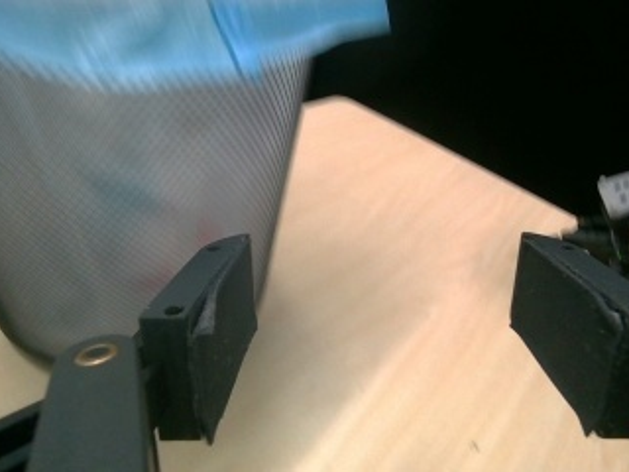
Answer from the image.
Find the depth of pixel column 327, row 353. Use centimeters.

32.4

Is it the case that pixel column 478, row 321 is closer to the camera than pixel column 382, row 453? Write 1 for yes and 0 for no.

0

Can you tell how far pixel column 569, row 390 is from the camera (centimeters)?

7.8

